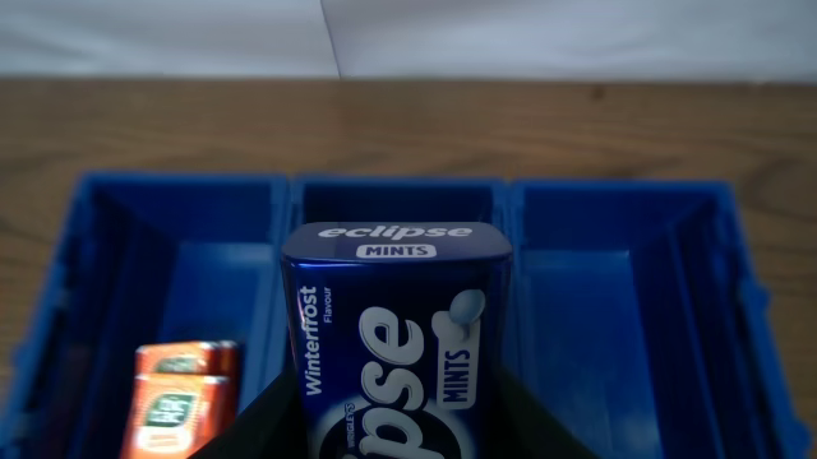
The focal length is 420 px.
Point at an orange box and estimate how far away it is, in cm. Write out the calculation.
Position in the image: (176, 408)
Endpoints: (129, 415), (222, 419)
Apparent size = √((222 - 129)² + (419 - 415)²) = 93 px
Physical size ≈ 4.1 cm
Depth = focal length × physical size / apparent size = 420 × 4.1 / 93 = 18.5 cm
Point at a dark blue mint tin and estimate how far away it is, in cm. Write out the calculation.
Position in the image: (398, 284)
Endpoints: (291, 341), (499, 341)
Apparent size = 499 - 291 = 208 px
Physical size ≈ 3.3 cm
Depth = focal length × physical size / apparent size = 420 × 3.3 / 208 = 6.7 cm
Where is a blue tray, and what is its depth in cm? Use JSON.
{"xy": [640, 348], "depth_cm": 23.6}
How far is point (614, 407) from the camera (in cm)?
22.5
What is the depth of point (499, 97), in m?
0.308
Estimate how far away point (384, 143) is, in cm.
29.5
